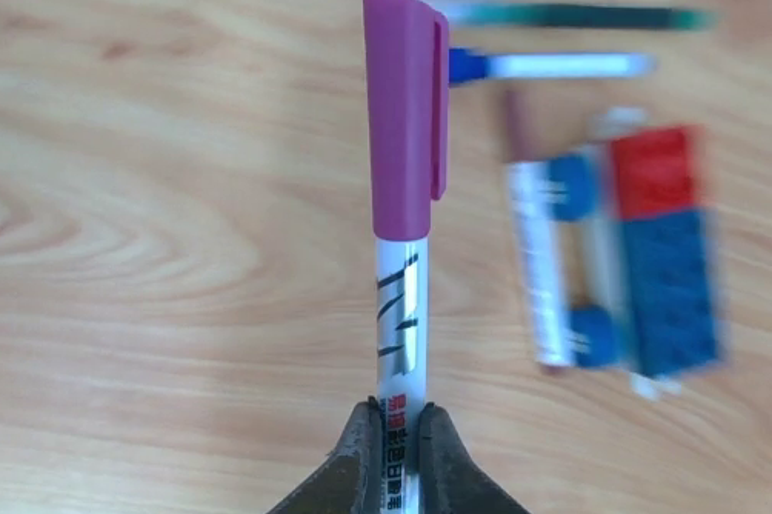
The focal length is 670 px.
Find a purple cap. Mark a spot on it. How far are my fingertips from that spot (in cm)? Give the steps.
Where the fingertips would meet: at (404, 419), depth ≈ 14.9 cm
Purple cap: at (405, 26), depth ≈ 10.8 cm
Forward = object depth - fingertip depth = 10.8 - 14.9 = -4.1 cm
Right of the fingertips ≈ 0.1 cm
Down from the fingertips ≈ -6.9 cm
Straight-line distance = √(forward² + right² + down²) = √((-4.1)² + 0.1² + (-6.9)²) = 8.0 cm
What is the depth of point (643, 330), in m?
0.260
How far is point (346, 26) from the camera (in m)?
0.256
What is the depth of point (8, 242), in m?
0.231
